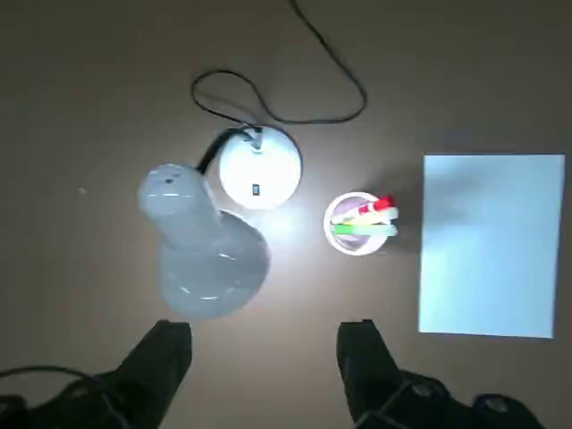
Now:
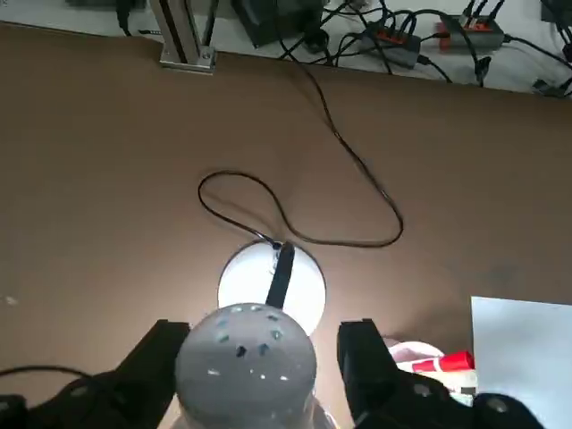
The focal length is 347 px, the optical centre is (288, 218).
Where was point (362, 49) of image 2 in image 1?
out of view
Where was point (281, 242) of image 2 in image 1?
[262, 126]
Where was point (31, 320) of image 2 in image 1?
[98, 202]
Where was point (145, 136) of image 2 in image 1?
[142, 48]
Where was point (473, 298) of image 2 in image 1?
[425, 156]
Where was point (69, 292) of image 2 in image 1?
[116, 182]
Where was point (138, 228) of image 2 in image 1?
[153, 128]
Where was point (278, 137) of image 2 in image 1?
[252, 31]
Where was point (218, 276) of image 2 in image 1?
[218, 159]
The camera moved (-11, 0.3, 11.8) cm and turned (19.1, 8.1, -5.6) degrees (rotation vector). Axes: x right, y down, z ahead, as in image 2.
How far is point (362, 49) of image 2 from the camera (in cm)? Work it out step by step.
Match in image 1: out of view, so can't triangulate
Depth by eye ≈ 55.7 cm
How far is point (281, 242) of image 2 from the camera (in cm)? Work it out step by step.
Match in image 1: (262, 126)
Lens distortion: small
With the camera's turn undone = (262, 126) rotated by (-19.1, -8.1, 5.6) degrees = (217, 239)
Shift in x = 217 − 281 = -64 px
Pixels from centre = 217 − 288 = -71 px
Depth = (focal length × move right − pixels from centre × move ahead) ÷ shift = (347 × (-11) − (-71) × 11.8) ÷ (-64) = (-3817 − (-837.8)) ÷ (-64) = -2979.2 ÷ (-64) = 46.5 cm
